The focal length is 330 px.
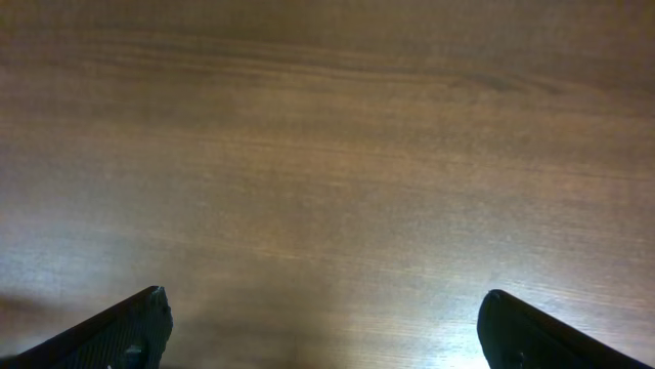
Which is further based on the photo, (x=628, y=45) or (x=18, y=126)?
(x=18, y=126)

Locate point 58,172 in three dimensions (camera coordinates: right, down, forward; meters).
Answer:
(-0.283, -0.011, 0.351)

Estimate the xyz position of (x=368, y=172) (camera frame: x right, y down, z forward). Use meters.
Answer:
(0.043, -0.010, 0.322)

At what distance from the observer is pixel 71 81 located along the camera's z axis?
1.163 feet

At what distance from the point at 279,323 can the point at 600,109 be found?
365 millimetres

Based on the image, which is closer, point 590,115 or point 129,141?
point 590,115

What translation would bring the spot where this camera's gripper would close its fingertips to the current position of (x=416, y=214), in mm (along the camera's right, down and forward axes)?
(87, -5, 222)

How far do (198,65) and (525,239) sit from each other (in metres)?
0.36

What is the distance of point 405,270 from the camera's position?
315mm

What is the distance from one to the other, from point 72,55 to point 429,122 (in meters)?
0.38

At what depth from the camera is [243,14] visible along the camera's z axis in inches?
13.43

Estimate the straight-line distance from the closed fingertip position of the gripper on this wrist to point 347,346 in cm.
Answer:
25.4

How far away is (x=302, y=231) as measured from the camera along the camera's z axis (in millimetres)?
325

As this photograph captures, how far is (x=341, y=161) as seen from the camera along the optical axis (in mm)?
325

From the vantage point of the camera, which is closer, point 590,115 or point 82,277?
point 590,115

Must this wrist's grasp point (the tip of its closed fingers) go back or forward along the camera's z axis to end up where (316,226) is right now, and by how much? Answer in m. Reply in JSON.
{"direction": "forward", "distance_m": 0.229}

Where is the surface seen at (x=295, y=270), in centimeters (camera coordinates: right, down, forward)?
(-2.9, 8.5, 32.4)

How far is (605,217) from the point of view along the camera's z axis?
30.2 centimetres

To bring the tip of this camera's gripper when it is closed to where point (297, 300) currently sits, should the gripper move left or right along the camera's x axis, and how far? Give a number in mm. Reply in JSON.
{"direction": "left", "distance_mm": 26}

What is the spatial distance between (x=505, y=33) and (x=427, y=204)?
0.18 meters

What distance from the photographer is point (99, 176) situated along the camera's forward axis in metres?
0.35

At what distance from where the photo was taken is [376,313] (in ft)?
1.03

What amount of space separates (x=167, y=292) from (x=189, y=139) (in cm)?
15.6

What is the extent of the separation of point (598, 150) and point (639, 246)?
0.09 meters

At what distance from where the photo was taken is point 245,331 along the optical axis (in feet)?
1.07
